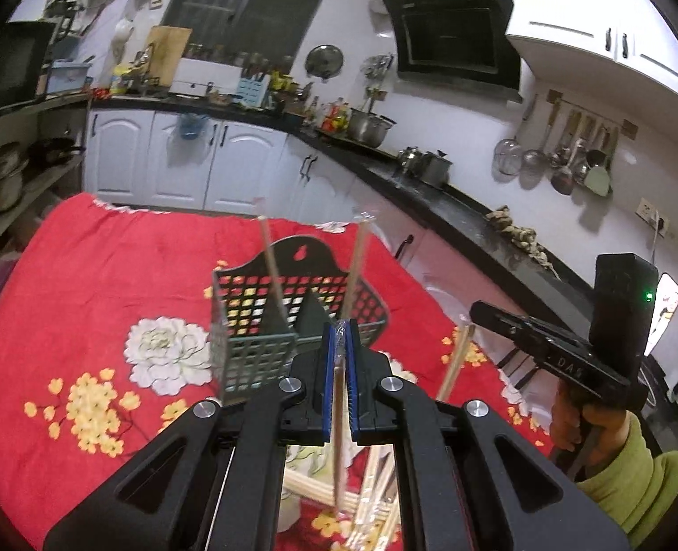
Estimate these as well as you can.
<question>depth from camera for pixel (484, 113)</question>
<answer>0.989 metres.</answer>
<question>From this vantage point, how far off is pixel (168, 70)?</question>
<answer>1.212 metres.</answer>
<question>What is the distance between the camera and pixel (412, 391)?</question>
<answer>0.074 metres.</answer>
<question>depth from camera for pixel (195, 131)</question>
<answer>1.169 metres.</answer>
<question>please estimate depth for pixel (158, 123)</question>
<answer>1.075 metres.</answer>
